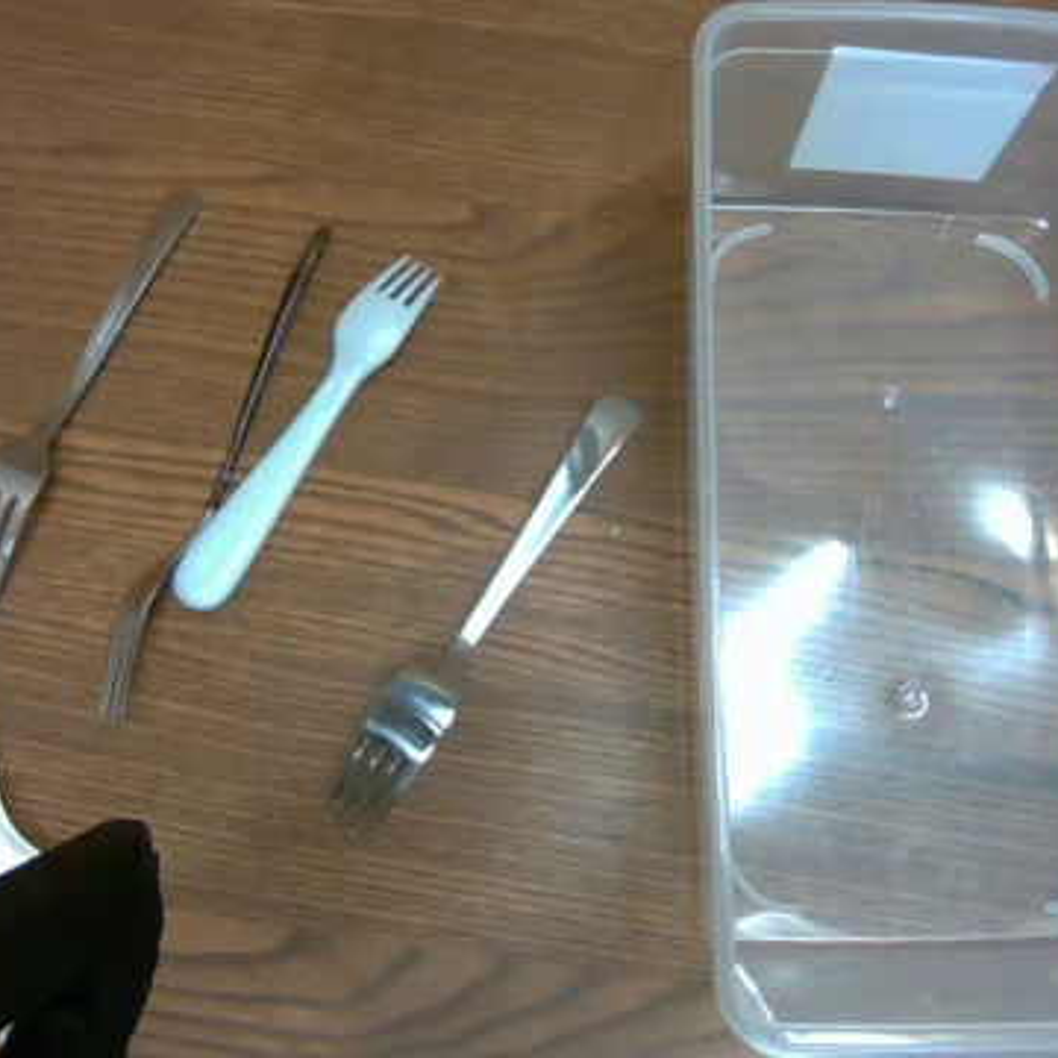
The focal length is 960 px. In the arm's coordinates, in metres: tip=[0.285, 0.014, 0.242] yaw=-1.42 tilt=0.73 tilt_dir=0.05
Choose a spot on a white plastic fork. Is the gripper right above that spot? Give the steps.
White plastic fork: pixel (298, 436)
Spot straight below the gripper: (560, 812)
Offset right in the picture ≈ -0.102 m
Offset up in the picture ≈ 0.135 m
Picture right, in the arm's axes = (cos(yaw), sin(yaw)) = (cos(-1.42), sin(-1.42)) = (0.150, -0.989)
Picture up, in the arm's axes = (-sin(yaw), cos(yaw)) = (0.989, 0.150)
Move = offset right * picture right + offset up * picture up = -0.102 * (0.150, -0.989) + 0.135 * (0.989, 0.150) = (0.118, 0.121) m
Goal = tip + move = (0.285, 0.014) + (0.118, 0.121) = (0.403, 0.135) m
Length of the move = sqrt(0.118^2 + 0.121^2) = 0.169 m
Lined up (within 0.02 m)? 0.169 >= 0.02, so no
